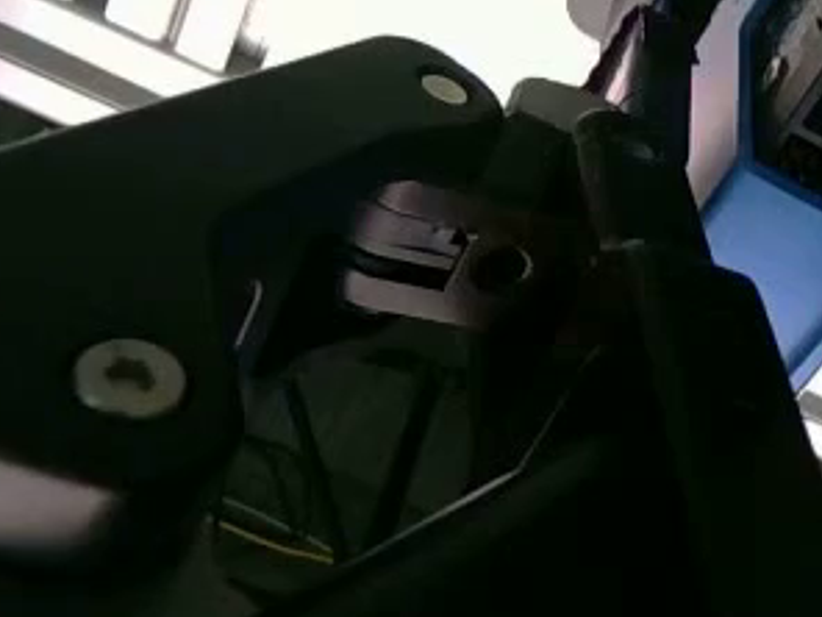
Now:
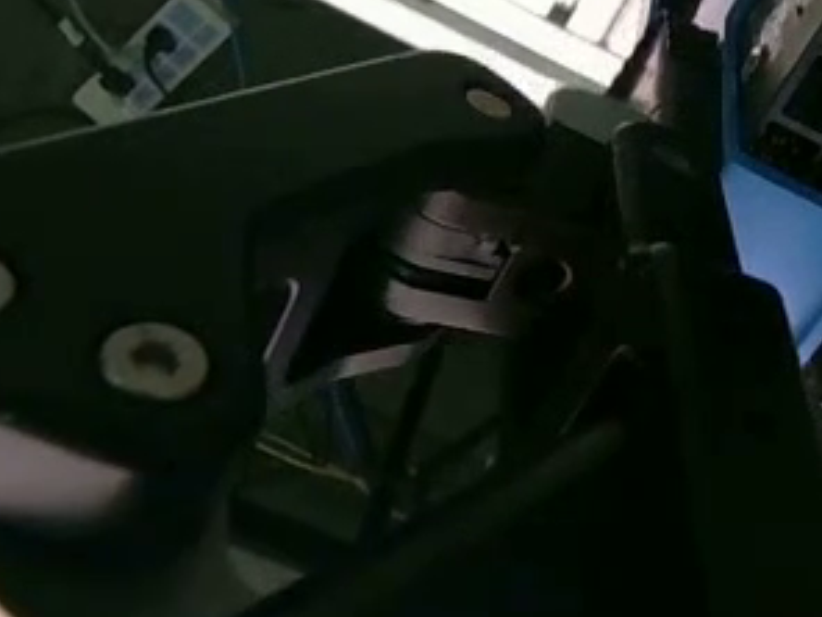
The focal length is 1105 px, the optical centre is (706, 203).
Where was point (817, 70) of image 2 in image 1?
moved
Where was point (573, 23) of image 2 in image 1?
hidden
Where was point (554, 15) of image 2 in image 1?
hidden
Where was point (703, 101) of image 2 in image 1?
moved
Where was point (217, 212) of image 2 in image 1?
on the gripper
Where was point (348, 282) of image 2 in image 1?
on the gripper
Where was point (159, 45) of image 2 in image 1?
hidden
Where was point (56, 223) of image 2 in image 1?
on the gripper
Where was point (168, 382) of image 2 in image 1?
on the gripper
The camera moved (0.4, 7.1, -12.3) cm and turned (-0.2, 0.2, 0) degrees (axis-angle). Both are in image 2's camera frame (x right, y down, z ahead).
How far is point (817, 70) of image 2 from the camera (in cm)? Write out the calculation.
Same point in image 1: it moved, so can't triangulate
Depth by eye ≈ 12.2 cm
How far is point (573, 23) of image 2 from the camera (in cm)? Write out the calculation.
Same point in image 1: hidden, so can't triangulate
Depth by eye ≈ 43.3 cm
